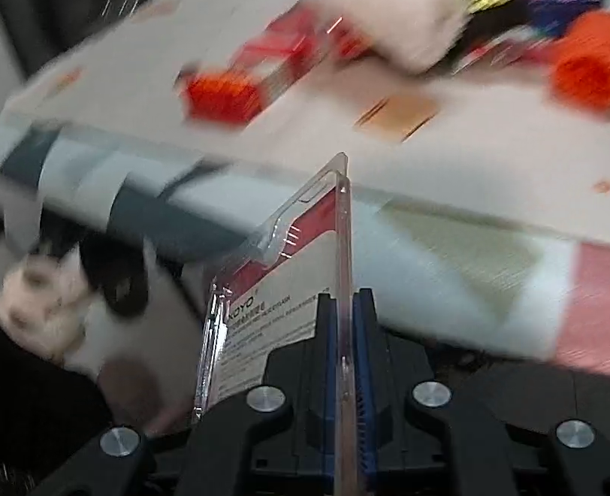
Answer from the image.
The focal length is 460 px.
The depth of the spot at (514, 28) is 0.28 m.
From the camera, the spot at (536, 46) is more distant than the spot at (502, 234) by 0.12 m.
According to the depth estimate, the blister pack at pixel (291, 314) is 0.16 m from the camera.
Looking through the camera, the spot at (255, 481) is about 0.07 m away.
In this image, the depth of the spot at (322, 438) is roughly 0.07 m.
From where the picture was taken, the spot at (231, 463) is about 0.07 m away.
